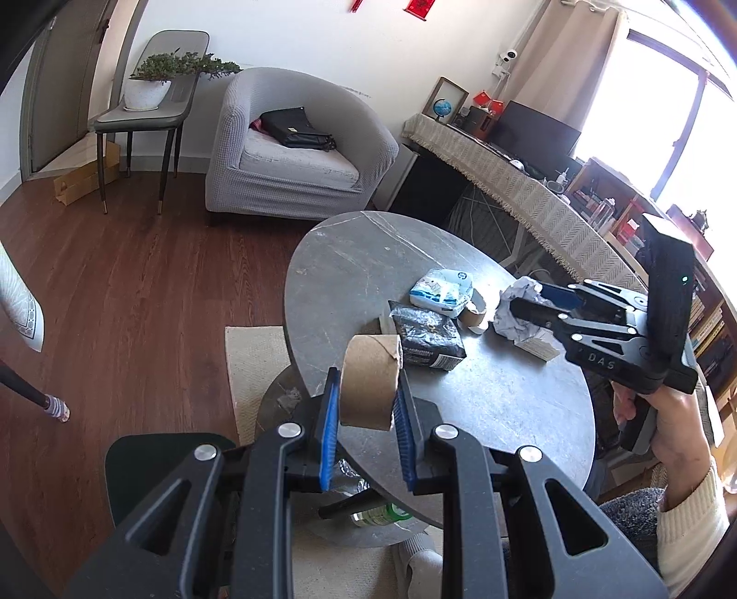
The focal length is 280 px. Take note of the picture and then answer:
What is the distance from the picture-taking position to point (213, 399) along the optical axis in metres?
0.606

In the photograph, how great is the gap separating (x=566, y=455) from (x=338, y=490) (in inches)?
16.36

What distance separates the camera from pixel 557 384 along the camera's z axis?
319 millimetres

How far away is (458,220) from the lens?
179.7 cm

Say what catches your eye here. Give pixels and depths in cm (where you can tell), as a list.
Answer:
- cardboard tape ring (371, 383)
- round grey worktop (350, 272): 29.5 cm

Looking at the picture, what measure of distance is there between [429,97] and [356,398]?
1884 millimetres

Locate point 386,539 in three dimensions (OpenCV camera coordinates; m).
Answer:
(0.040, 0.463, 0.418)

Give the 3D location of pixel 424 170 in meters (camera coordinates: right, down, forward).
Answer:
(0.340, -0.788, 1.504)

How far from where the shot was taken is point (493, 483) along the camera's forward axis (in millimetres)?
64

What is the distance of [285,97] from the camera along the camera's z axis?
1.061 m

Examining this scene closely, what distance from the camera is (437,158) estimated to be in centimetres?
146.8

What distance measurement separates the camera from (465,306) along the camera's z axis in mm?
294

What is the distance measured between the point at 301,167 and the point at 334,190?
6.97 inches

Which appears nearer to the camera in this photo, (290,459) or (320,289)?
(290,459)

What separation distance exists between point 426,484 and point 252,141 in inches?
45.90

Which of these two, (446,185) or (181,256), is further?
(446,185)

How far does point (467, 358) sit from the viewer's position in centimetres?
27.8

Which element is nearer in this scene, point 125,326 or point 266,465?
point 266,465
